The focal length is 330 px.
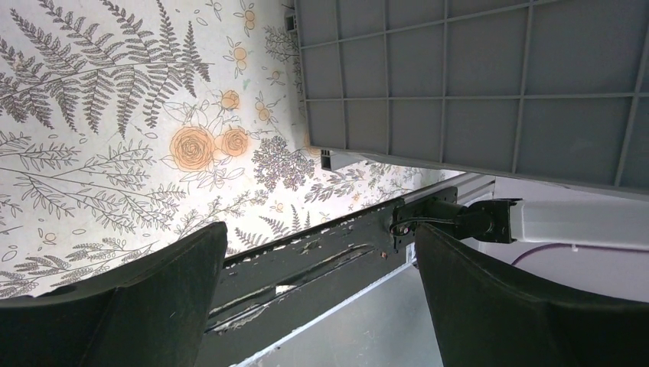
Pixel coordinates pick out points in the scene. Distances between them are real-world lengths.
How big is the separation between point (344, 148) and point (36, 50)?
23.7 cm

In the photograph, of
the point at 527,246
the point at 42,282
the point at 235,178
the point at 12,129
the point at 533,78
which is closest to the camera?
the point at 533,78

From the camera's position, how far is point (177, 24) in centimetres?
26.5

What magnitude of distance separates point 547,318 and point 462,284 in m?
0.038

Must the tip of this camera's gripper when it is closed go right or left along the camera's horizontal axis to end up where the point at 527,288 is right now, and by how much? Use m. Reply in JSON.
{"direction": "right", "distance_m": 0.049}

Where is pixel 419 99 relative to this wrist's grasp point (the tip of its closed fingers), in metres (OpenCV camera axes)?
(0.072, -0.085, 0.096)

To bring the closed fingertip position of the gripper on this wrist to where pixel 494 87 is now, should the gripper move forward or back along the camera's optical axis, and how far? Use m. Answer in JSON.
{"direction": "forward", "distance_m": 0.057}

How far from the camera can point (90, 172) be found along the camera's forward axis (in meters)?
0.243

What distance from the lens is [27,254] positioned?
0.227m

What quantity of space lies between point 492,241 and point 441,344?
421mm

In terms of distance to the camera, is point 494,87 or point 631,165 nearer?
point 631,165

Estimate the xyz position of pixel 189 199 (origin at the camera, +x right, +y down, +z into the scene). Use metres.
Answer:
(-0.124, 0.012, 0.298)

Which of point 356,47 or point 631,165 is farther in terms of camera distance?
point 356,47

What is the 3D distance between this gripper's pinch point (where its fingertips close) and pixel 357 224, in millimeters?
323

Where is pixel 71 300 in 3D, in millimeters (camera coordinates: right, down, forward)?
(-49, 22, 62)

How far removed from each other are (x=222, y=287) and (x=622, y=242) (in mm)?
459

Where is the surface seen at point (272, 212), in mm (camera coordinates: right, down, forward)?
(-59, 28, 364)

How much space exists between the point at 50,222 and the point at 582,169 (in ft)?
1.138

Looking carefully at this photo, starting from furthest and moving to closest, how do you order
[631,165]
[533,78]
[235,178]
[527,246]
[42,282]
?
[527,246] → [235,178] → [42,282] → [533,78] → [631,165]

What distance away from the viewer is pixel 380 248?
512 mm

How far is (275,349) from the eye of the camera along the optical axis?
399 mm

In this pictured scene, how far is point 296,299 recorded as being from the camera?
1.335 feet

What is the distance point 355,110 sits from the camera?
0.975 feet

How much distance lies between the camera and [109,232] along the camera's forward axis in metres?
0.258

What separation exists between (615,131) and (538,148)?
0.036m

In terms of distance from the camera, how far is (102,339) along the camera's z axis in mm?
67

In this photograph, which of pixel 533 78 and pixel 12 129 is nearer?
pixel 533 78
